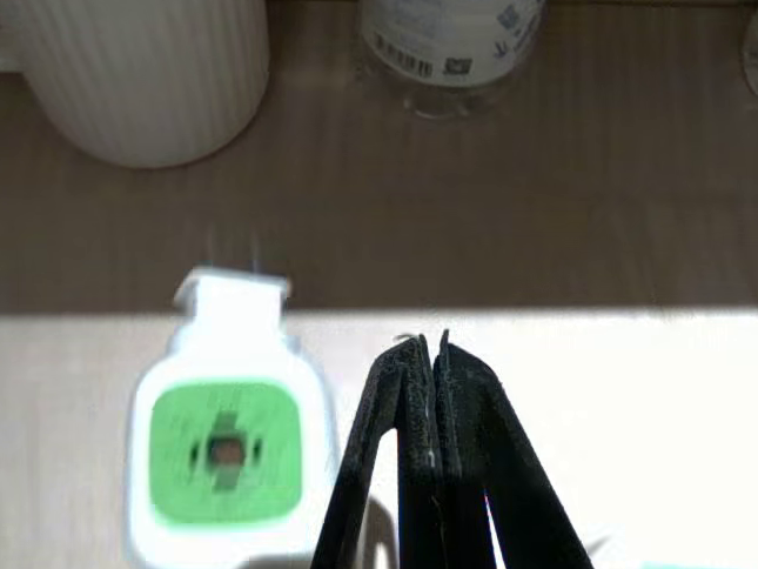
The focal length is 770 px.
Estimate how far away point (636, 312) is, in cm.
27.8
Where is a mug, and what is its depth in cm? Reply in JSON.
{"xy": [129, 37], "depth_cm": 22.9}
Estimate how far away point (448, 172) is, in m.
0.296
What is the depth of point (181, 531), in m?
0.140
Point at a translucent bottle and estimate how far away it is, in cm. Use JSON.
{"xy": [453, 9], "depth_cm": 24.7}
